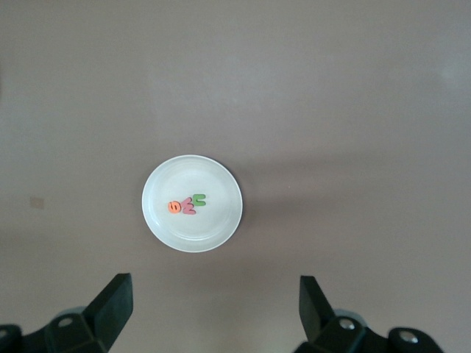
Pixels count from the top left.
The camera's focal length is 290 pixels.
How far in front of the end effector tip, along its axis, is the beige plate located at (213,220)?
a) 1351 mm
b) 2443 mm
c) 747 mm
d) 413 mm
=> d
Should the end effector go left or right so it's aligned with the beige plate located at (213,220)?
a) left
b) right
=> a
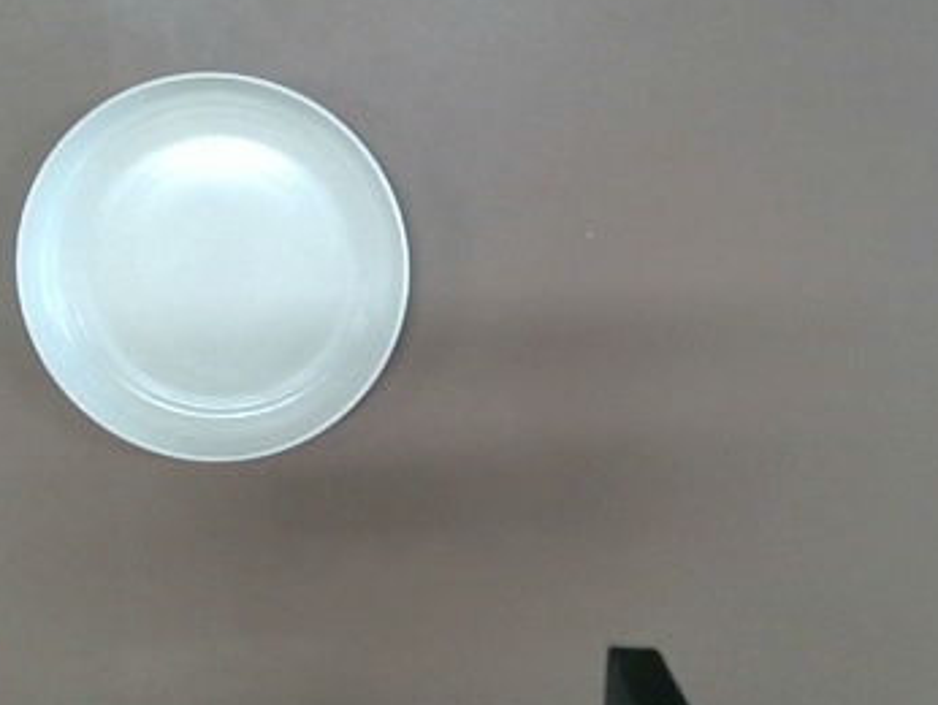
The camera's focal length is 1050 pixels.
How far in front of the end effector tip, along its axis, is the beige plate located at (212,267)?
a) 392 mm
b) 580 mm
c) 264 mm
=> a
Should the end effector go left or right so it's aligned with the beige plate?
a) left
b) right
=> a
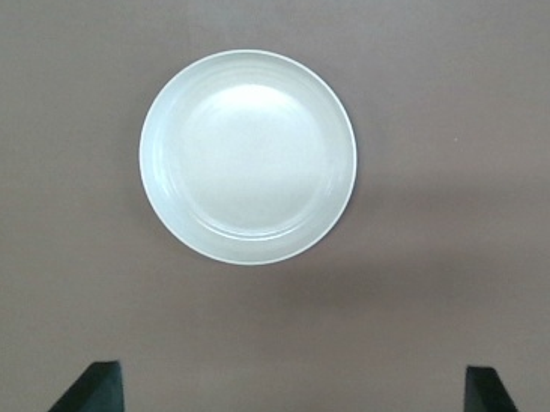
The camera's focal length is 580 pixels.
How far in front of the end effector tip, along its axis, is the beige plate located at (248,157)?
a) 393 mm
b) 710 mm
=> a
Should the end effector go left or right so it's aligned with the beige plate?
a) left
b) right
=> a
